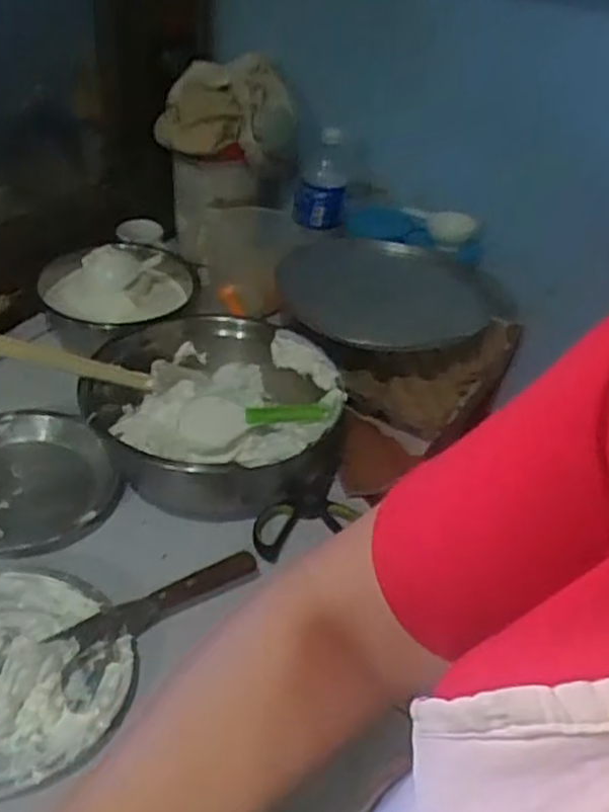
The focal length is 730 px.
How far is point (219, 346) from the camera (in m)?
0.834
